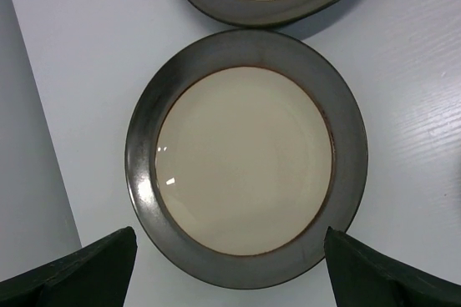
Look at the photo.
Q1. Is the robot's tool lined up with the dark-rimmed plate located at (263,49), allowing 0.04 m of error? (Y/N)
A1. Y

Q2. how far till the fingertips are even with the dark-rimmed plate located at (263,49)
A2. 0.186 m

